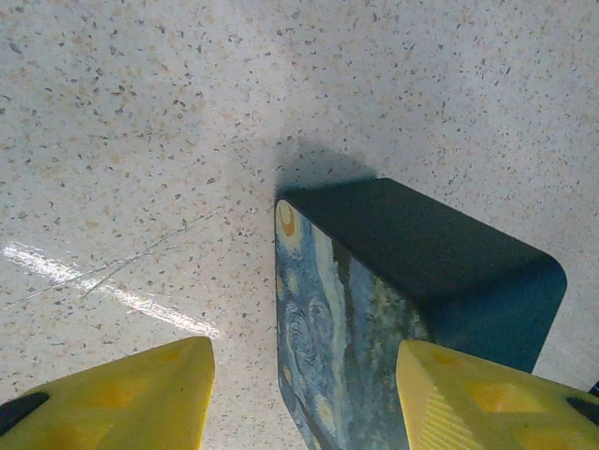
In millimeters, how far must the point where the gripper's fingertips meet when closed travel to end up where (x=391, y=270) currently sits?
56

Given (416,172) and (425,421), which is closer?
(425,421)

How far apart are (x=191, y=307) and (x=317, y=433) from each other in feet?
0.360

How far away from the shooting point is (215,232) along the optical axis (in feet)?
0.684

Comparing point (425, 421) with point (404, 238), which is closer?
point (425, 421)

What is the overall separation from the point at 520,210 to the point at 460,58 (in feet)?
0.544

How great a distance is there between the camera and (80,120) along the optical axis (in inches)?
6.23

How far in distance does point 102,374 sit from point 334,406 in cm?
14.7

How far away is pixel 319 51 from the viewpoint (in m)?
0.190

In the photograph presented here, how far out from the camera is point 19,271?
0.173 metres

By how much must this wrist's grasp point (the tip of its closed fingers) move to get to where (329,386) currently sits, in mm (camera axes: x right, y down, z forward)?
(15, 50, 97)

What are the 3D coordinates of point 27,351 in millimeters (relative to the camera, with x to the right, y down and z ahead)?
(-144, 67, 191)

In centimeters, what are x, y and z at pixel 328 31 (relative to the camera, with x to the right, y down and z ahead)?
(1.5, -10.0, 18.7)

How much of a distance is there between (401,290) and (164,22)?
148mm

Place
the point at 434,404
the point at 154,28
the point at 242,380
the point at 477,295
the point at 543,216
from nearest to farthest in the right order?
1. the point at 434,404
2. the point at 477,295
3. the point at 154,28
4. the point at 242,380
5. the point at 543,216

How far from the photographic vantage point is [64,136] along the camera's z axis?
0.519ft

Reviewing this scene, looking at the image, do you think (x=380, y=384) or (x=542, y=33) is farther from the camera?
(x=542, y=33)

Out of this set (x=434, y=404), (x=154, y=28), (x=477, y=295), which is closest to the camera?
(x=434, y=404)

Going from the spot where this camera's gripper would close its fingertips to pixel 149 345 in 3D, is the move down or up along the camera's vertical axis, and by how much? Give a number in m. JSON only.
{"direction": "down", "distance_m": 0.040}

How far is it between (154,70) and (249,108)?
4.7 centimetres

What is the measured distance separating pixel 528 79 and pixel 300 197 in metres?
0.196

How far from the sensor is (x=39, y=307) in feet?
0.605

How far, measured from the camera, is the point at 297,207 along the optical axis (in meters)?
0.191

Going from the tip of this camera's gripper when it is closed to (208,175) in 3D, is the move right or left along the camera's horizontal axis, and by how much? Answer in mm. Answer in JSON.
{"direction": "left", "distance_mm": 50}

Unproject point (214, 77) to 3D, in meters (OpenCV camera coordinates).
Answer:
(-0.041, -0.070, 0.174)

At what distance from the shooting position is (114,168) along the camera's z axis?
172mm

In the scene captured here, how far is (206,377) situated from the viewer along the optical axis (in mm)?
88
